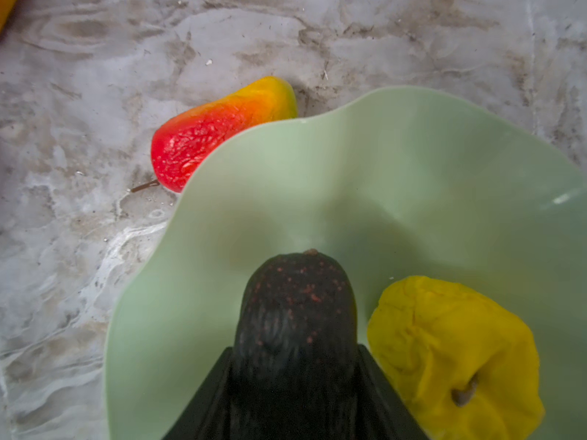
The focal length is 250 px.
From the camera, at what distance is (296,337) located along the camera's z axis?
0.07 metres

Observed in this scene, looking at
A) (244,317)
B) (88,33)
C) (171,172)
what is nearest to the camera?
(244,317)

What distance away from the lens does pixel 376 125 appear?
0.10 meters

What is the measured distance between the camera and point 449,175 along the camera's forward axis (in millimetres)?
108

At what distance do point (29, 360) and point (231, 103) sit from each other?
19.3 centimetres

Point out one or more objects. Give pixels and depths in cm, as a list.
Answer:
- mint-green fruit bowl (405,160): 10.9 cm

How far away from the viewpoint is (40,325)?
153 mm

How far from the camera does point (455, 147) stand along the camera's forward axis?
0.329 feet

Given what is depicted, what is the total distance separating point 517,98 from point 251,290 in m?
0.20

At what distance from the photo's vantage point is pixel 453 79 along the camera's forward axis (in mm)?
155

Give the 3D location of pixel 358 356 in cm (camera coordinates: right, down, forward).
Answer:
(2.3, 4.4, 8.5)

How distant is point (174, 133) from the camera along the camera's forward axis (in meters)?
0.11

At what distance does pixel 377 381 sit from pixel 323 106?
0.450 feet

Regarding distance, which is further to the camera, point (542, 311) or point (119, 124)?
point (119, 124)

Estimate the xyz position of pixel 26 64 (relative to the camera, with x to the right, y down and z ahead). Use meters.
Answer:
(-0.157, -0.086, 0.146)

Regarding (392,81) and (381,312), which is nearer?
(381,312)

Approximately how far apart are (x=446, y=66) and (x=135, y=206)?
0.21m

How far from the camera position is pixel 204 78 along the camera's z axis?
5.89 inches
